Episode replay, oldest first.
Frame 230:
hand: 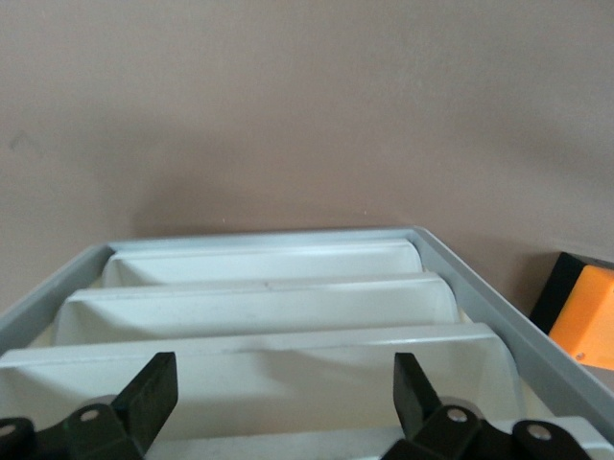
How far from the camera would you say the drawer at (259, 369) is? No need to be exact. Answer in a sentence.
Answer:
The depth is 19 centimetres.
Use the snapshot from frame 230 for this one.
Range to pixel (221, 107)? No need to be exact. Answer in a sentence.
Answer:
Pixel (221, 107) sits about 30 centimetres away.
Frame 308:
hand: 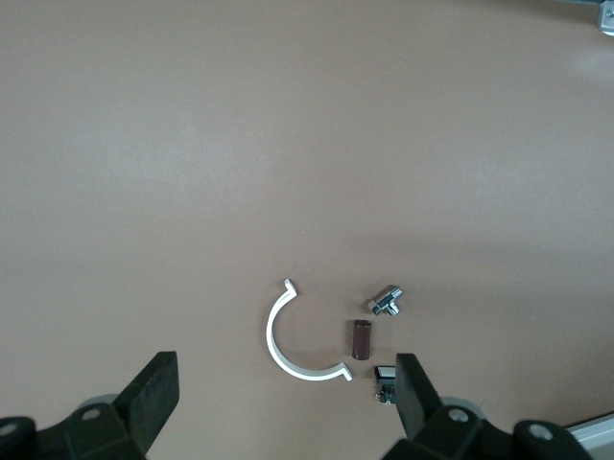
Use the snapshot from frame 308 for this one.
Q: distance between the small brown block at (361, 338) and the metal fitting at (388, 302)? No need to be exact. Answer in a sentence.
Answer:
That's roughly 8 centimetres.
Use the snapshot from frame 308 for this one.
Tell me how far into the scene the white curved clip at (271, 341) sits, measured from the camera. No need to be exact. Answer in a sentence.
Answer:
It's roughly 62 centimetres from the lens.
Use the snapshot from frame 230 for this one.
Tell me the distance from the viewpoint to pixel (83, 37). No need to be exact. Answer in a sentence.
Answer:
Pixel (83, 37) sits about 28 centimetres away.
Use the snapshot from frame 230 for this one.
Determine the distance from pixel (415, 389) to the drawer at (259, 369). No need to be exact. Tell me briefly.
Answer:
Roughly 9 centimetres in a straight line.
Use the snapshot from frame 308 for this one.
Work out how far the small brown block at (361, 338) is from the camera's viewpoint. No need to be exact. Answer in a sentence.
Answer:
The camera is 62 centimetres from the small brown block at (361, 338).
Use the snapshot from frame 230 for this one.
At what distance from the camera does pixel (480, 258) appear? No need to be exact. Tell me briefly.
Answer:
Somewhere near 34 centimetres.
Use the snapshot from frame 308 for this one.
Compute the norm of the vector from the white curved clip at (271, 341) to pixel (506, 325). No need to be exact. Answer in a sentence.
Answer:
They're about 41 centimetres apart.
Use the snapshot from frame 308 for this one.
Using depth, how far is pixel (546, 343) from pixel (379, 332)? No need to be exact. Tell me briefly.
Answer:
Straight line: 30 centimetres.
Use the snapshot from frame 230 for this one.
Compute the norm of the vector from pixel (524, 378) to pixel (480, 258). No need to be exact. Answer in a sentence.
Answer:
It comes to 18 centimetres.
